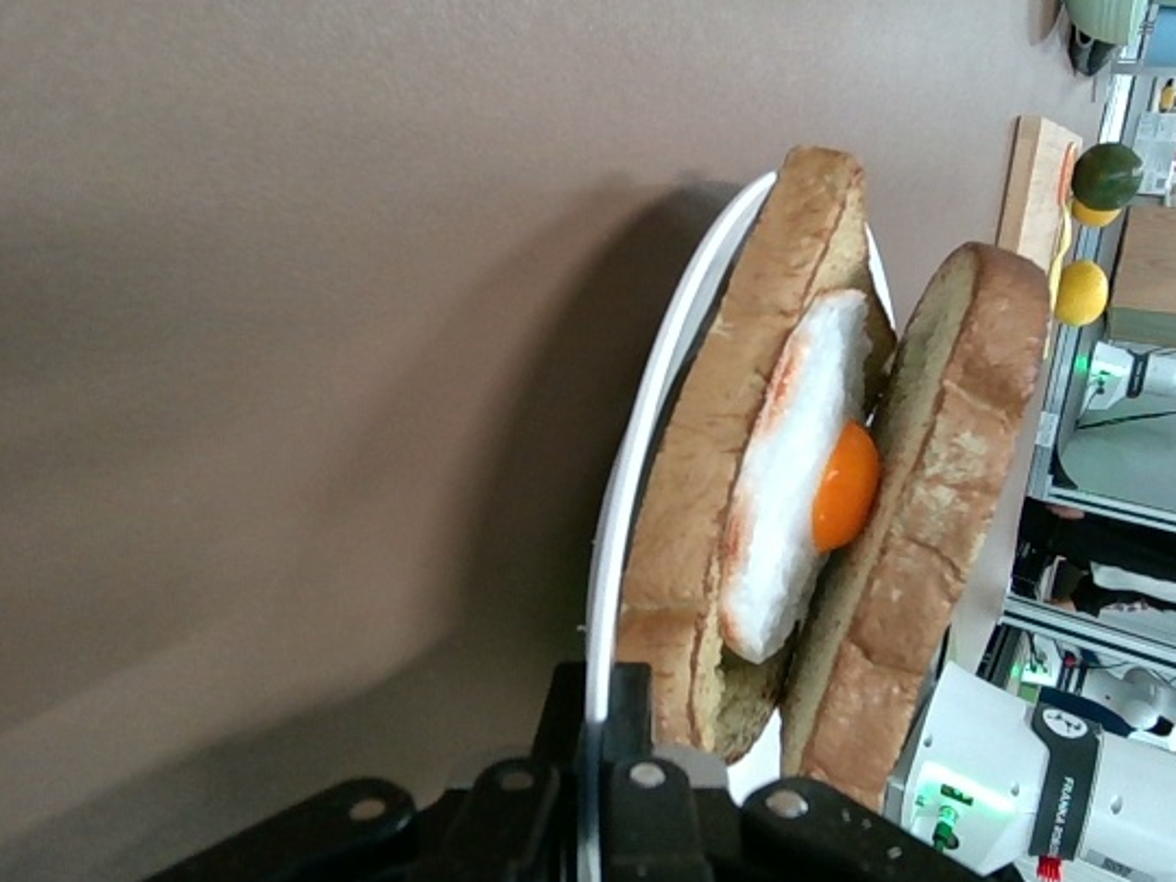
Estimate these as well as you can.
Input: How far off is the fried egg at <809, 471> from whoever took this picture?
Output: Maybe 18.4 cm.
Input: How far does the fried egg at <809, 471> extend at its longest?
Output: Best guess, 8.6 cm.
